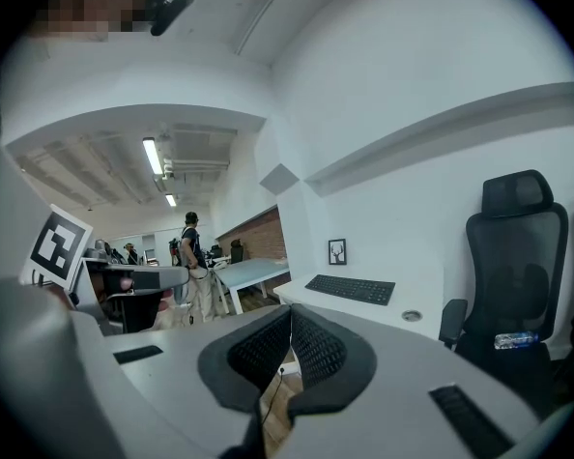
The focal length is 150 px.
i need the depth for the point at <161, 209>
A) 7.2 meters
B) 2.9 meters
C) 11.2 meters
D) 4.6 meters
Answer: D
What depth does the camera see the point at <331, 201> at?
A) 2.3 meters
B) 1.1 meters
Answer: B
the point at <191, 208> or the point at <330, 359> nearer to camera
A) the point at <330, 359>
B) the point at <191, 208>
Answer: A
